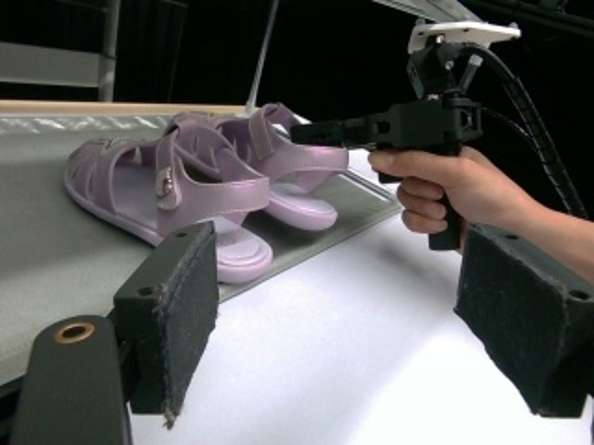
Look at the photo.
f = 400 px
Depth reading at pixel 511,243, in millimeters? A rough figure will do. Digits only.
88
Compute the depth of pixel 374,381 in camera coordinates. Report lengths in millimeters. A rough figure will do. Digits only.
219
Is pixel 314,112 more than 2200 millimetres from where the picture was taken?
nope
